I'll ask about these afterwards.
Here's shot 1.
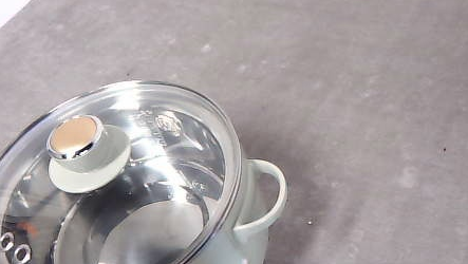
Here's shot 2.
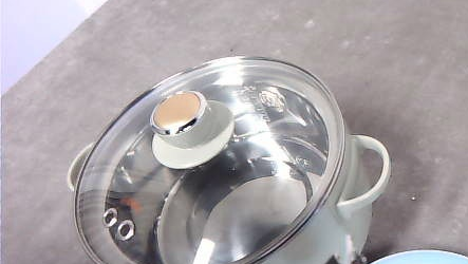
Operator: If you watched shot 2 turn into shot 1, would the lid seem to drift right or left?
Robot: left
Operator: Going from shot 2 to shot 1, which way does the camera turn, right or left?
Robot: right
